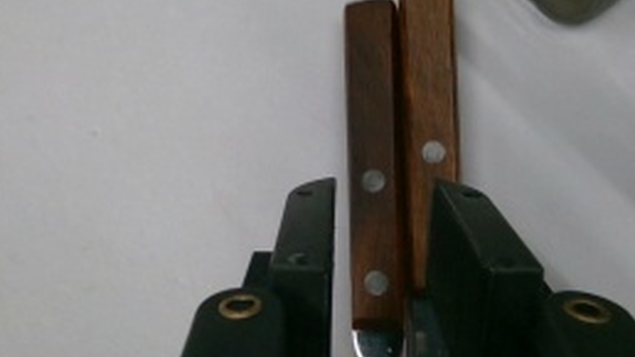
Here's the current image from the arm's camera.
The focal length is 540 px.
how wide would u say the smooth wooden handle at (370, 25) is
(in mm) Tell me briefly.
That'd be about 12 millimetres.

